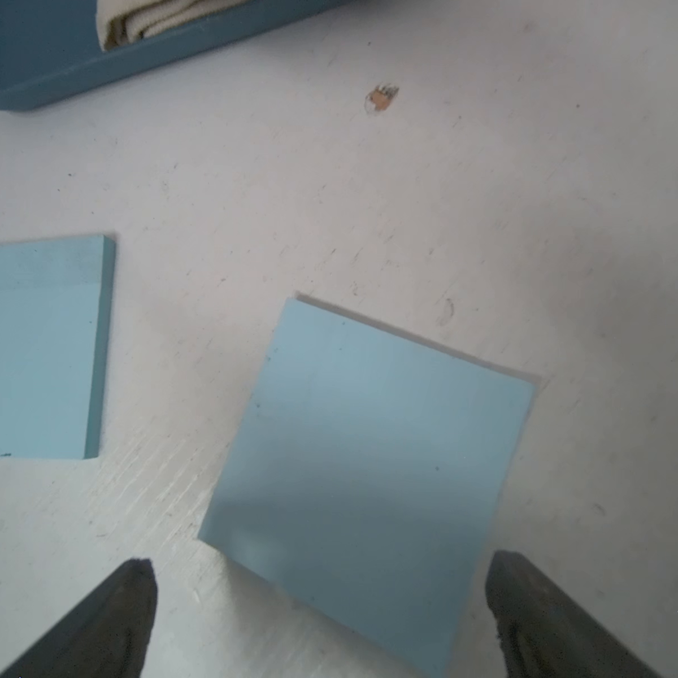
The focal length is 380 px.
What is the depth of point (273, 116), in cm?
14.3
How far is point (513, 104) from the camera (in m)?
0.127
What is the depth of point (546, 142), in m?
0.123
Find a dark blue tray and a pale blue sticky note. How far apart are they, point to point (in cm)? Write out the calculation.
Dark blue tray: pixel (21, 55), depth ≈ 17.5 cm
Pale blue sticky note: pixel (356, 495), depth ≈ 11.7 cm
Offset in the image plane ≈ 22.5 cm
Depth offset = 17.5 − 11.7 = 5.8 cm
Total distance = √(offset in the image plane² + depth offset²) = √(22.5² + 5.8²) = 23.2 cm
